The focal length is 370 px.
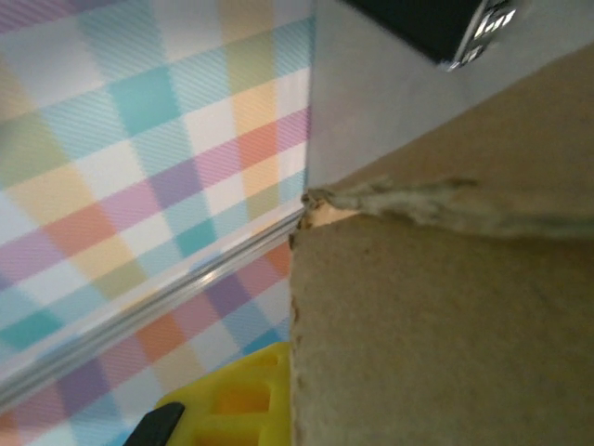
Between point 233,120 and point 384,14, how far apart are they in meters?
0.324

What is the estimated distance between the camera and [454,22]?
34.0cm

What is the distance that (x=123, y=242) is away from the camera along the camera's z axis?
67.8cm

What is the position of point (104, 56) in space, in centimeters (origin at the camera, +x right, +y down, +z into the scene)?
(-23.4, -20.8, 44.8)

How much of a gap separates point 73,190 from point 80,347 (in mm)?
411

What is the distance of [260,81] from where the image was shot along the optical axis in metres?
0.622

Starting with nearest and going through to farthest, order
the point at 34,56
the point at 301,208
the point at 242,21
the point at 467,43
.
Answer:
1. the point at 467,43
2. the point at 34,56
3. the point at 242,21
4. the point at 301,208

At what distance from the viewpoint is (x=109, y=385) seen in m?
0.755

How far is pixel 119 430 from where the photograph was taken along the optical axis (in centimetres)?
70.8

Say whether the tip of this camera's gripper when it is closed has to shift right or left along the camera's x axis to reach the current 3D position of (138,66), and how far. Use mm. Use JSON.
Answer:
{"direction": "left", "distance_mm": 207}

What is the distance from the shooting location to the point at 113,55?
0.455 meters

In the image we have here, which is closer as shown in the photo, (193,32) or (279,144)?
(193,32)

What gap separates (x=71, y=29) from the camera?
0.410 meters

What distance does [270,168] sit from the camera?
2.613 feet

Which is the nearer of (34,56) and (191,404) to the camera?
(191,404)

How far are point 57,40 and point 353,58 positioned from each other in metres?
0.395

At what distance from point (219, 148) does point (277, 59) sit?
0.184 meters

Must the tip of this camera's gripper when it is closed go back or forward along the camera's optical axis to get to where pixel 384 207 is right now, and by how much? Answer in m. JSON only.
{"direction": "back", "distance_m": 0.022}

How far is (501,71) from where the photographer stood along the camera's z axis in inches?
15.35

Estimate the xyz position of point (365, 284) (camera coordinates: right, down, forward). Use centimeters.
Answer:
(1.3, 1.1, 6.5)

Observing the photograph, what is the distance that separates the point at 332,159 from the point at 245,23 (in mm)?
314

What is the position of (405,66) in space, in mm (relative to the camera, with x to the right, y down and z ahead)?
(152, -213, 491)

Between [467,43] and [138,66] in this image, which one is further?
[138,66]

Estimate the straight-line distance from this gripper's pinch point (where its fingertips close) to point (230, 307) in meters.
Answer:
0.797

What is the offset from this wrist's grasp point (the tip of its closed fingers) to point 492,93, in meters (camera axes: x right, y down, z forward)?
(0.225, -0.184, 0.318)

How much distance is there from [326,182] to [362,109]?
0.245 meters

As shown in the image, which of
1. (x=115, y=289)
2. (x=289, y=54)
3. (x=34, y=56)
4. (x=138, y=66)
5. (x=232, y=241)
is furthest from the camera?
(x=232, y=241)
